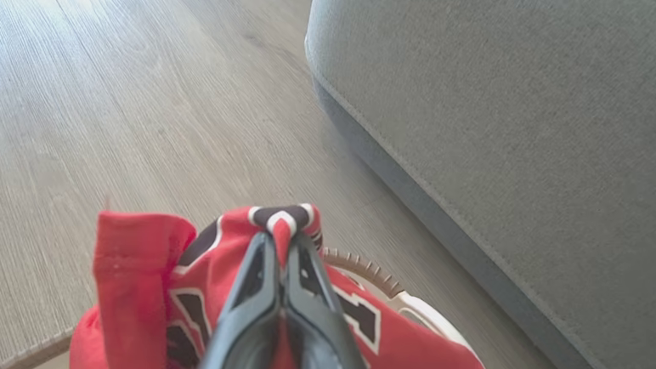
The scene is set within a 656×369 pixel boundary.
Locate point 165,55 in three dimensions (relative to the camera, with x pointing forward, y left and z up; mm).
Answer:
(601, 243, 192)

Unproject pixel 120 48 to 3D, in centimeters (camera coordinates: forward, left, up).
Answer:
(59.2, 30.8, 20.2)

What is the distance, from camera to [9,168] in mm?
444

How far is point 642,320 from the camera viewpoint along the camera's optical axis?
0.293m

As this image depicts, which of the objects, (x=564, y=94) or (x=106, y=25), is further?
(x=106, y=25)

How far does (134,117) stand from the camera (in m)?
0.521

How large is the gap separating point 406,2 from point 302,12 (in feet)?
1.420

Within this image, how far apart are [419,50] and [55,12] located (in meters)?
0.590

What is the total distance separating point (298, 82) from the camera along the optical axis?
0.623 metres

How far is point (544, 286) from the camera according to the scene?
1.124 feet

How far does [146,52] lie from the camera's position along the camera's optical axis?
59.8 centimetres

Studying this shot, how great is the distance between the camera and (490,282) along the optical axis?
40.2 cm

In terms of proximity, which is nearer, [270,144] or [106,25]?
[270,144]

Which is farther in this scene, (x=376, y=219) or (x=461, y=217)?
(x=376, y=219)

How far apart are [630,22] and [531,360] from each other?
346 millimetres

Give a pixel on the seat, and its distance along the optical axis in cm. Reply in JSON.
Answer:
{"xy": [603, 112], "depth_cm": 26.7}

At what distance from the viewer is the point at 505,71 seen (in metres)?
0.302

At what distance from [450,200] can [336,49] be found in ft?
0.605
